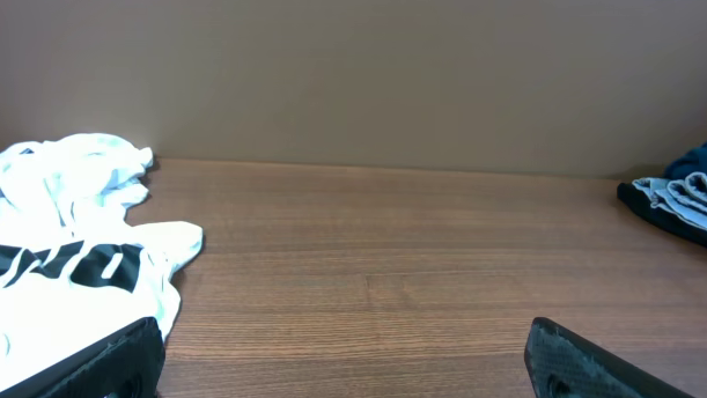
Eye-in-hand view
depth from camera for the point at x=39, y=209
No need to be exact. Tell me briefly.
Around 15 inches.
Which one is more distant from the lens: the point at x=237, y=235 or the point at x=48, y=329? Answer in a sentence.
The point at x=237, y=235 is farther.
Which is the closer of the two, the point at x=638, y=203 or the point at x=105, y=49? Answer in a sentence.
Pretty sure it's the point at x=105, y=49.
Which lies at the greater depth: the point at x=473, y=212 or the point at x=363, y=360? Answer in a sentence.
That's the point at x=473, y=212.
